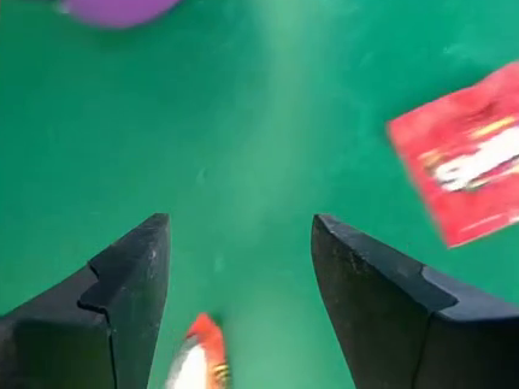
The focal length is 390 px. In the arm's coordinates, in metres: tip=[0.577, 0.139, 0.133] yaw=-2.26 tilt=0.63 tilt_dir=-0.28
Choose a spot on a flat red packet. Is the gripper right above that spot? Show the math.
Flat red packet: at (493, 166)
Where the gripper would land: (290, 247)
Offset right in the picture ≈ 0.105 m
Offset up in the picture ≈ 0.040 m
Picture right, in the arm's axes = (cos(yaw), sin(yaw)) = (cos(-2.26), sin(-2.26)) = (-0.636, -0.772)
Picture up, in the arm's axes = (-sin(yaw), cos(yaw)) = (0.772, -0.636)
Move = offset right × picture right + offset up × picture up = 0.105 × (-0.636, -0.772) + 0.040 × (0.772, -0.636) = (-0.036, -0.106) m
Target = tip + move = (0.577, 0.139) + (-0.036, -0.106) = (0.541, 0.033) m
Length of the move = √((-0.036)² + (-0.106)²) = 0.112 m
Lined up (within 0.02 m)? 0.112 ≥ 0.02, so no
